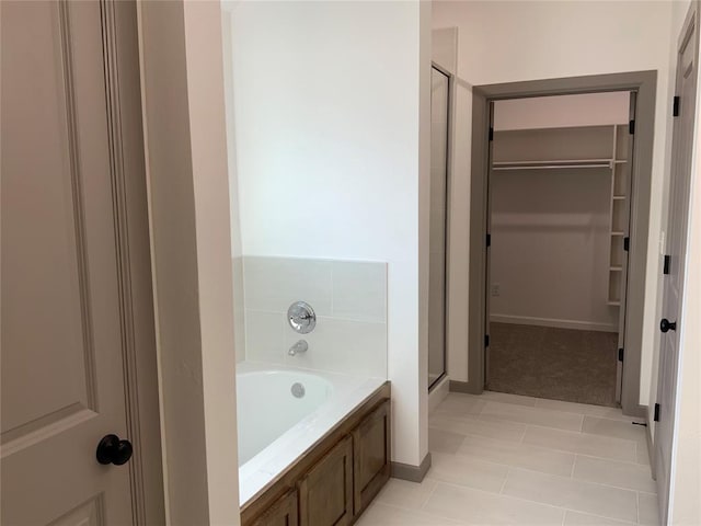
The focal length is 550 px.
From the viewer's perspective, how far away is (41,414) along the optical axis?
1.11m

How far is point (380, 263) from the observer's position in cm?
278

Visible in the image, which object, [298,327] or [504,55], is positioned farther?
[504,55]

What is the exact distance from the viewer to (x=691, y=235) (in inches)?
72.7

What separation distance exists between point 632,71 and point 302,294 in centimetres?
246

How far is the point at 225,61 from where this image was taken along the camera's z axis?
2914mm

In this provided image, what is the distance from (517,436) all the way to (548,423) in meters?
0.32

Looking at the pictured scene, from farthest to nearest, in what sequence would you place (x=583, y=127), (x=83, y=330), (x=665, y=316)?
(x=583, y=127) → (x=665, y=316) → (x=83, y=330)

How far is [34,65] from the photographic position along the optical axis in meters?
1.07

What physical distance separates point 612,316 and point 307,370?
3957 millimetres

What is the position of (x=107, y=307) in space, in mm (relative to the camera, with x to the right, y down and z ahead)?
(-539, 99, 1231)

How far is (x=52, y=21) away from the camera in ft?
3.63

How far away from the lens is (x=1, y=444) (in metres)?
1.04

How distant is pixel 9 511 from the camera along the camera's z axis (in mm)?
1045

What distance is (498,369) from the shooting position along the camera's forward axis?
4.61 meters

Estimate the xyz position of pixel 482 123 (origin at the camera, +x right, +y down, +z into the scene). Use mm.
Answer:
(920, -973, 3861)

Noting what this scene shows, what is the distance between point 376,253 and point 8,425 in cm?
194

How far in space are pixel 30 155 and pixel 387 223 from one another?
72.9 inches

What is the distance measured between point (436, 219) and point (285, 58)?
1502 mm

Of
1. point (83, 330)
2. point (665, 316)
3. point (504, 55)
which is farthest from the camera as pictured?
point (504, 55)

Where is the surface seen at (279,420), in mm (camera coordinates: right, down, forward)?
(-379, 843, 2973)

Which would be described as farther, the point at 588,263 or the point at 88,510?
the point at 588,263

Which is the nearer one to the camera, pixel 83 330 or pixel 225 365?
pixel 83 330
